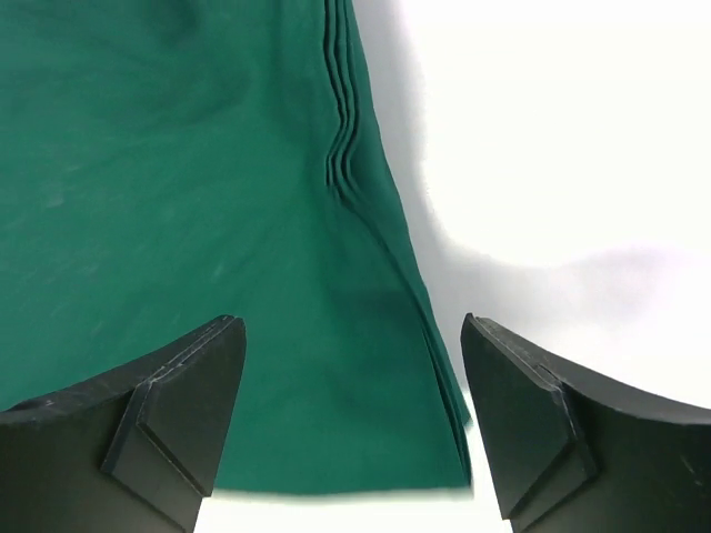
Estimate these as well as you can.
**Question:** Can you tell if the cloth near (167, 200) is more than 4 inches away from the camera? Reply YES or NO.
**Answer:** YES

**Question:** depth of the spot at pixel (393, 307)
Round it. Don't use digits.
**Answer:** nine inches

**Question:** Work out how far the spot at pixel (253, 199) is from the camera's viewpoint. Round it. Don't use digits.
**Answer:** ten inches

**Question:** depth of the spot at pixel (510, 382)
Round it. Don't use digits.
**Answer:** four inches

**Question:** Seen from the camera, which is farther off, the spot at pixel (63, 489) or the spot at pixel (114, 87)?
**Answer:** the spot at pixel (114, 87)

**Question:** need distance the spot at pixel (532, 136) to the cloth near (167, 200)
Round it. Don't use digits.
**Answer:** eight inches

